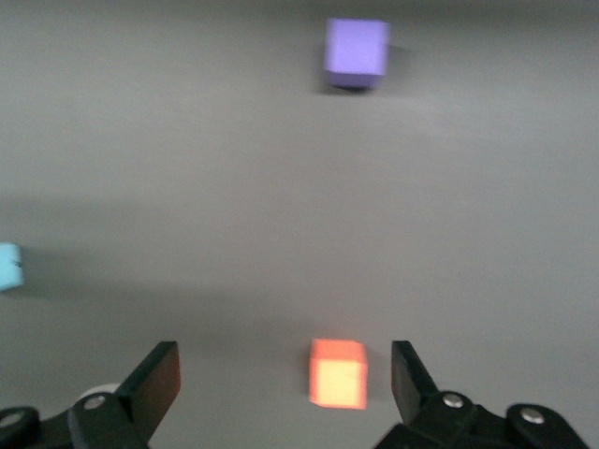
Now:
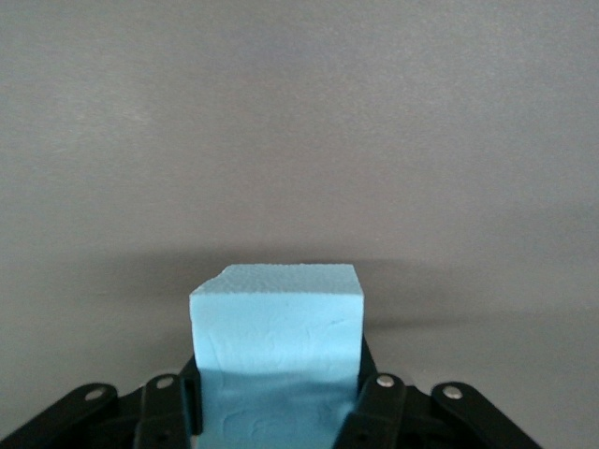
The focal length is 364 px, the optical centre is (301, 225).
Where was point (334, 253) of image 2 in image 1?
[362, 217]
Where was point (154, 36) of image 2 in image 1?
[303, 117]
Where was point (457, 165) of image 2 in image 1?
[418, 187]
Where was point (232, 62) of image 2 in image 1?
[333, 132]
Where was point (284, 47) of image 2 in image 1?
[355, 130]
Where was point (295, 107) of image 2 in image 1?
[355, 154]
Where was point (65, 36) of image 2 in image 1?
[267, 111]
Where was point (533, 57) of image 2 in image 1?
[453, 149]
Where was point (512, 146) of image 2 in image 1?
[441, 183]
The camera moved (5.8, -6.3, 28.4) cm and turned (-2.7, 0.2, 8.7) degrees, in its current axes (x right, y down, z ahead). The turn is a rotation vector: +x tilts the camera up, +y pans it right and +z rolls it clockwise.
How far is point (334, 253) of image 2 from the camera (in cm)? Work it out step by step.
Match in image 1: (362, 217)
Lens distortion: small
With the camera's turn undone = (362, 217) rotated by (2.7, -0.2, -8.7) degrees = (358, 191)
Disparity in y = 191 − 253 = -62 px
Pixels from centre = 191 − 225 = -34 px
Depth = (focal length × move down − pixels from centre × move ahead) / disparity = (364 × (-6.3) − (-34) × 28.4) / (-62) = (-2293.2 − (-965.6)) / (-62) = -1327.6 / (-62) = 21.4 cm
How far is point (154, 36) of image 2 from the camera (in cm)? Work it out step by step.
Match in image 1: (303, 117)
Lens distortion: small
With the camera's turn undone = (303, 117) rotated by (2.7, -0.2, -8.7) degrees = (284, 99)
Disparity in x = 284 − 154 = 130 px
Pixels from centre = 284 − 301 = -17 px
Depth = (focal length × move right − pixels from centre × move ahead) / disparity = (364 × 5.8 − (-17) × 28.4) / 130 = (2111.2 − (-482.8)) / 130 = 2594 / 130 = 20.0 cm
